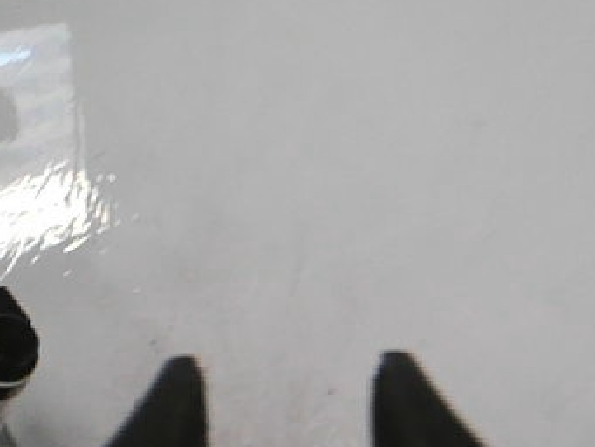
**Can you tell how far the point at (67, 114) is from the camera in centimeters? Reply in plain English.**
The z-distance from the camera to the point at (67, 114) is 56.0 centimeters.

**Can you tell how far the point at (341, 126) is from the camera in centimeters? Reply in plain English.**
The z-distance from the camera to the point at (341, 126) is 40.9 centimeters.

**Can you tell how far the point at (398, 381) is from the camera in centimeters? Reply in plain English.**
The z-distance from the camera to the point at (398, 381) is 11.2 centimeters.

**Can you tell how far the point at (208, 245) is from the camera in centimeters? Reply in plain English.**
The z-distance from the camera to the point at (208, 245) is 42.3 centimeters.

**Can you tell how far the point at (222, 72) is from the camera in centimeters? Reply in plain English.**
The z-distance from the camera to the point at (222, 72) is 48.5 centimeters.

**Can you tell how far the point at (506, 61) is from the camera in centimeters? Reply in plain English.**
The z-distance from the camera to the point at (506, 61) is 37.0 centimeters.

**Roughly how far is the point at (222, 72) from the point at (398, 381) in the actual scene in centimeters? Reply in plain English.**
The distance from the point at (222, 72) to the point at (398, 381) is 39.2 centimeters.

